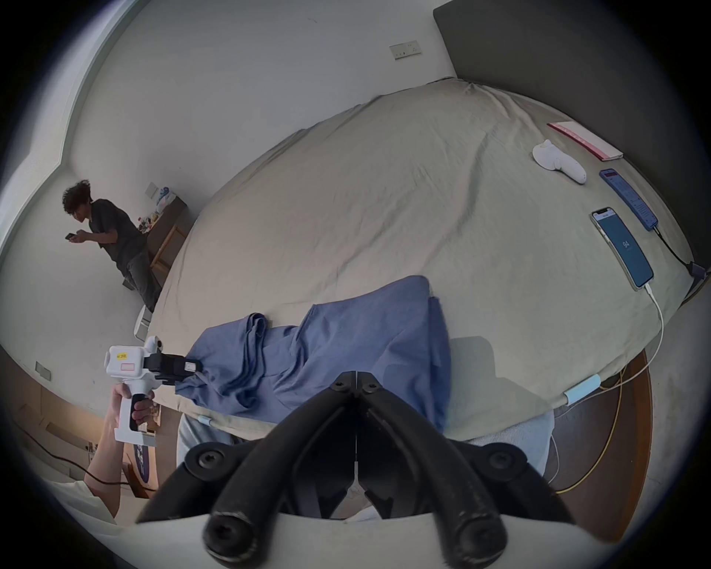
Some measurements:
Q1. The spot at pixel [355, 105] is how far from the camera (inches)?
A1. The depth is 38.5 in.

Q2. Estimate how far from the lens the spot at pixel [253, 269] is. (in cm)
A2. I'd say 46.4 cm.

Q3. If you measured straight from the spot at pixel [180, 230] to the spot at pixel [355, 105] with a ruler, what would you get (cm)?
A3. The distance is about 154.7 cm.

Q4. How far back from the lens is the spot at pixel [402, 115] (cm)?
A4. 61.9 cm or so.

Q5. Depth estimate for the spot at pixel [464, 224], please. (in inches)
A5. I'd say 11.3 in.

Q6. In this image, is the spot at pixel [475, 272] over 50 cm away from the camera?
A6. no

